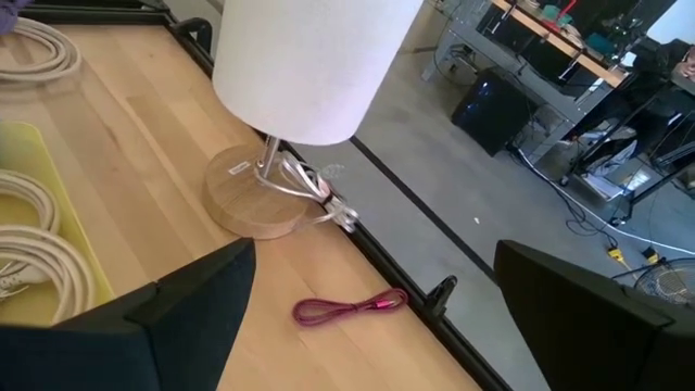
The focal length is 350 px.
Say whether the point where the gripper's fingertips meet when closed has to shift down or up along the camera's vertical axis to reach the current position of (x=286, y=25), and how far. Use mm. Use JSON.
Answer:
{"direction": "up", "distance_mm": 142}

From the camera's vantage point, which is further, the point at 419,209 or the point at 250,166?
the point at 419,209

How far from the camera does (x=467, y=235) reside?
1.99 m

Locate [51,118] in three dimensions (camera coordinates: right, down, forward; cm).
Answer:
(-37.2, -9.4, 44.2)

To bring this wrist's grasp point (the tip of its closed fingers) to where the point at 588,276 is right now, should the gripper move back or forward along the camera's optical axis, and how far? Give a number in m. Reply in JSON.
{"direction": "back", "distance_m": 0.030}

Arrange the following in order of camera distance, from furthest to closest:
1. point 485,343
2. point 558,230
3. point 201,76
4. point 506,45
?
point 506,45 > point 558,230 > point 485,343 > point 201,76

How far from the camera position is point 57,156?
1.353 feet

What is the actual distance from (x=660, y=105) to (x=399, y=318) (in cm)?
314.6

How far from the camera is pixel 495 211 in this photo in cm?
225.3

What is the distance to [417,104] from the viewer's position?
2.81 metres

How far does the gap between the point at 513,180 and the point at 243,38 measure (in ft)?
8.75

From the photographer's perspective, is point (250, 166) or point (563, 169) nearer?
point (250, 166)

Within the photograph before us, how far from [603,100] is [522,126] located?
0.62 metres

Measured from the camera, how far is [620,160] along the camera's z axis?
277.1cm

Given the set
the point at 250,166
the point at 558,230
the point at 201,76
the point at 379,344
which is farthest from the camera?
the point at 558,230

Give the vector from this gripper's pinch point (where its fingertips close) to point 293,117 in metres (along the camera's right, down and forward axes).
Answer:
(-0.055, -0.084, 0.196)

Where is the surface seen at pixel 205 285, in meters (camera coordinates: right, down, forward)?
(-0.030, 0.020, 0.075)

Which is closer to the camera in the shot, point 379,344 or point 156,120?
point 379,344

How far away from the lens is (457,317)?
1.58 metres

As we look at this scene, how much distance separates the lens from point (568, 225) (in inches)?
98.30

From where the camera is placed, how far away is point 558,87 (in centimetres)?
254.0

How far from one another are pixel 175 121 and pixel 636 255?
3204mm

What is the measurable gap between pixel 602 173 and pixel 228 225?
329.2 cm

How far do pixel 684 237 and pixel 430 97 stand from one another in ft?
8.29

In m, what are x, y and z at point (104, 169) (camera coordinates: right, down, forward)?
(-0.292, -0.028, 0.425)

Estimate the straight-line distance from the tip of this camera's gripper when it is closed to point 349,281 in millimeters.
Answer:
360

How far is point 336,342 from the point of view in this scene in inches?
15.65
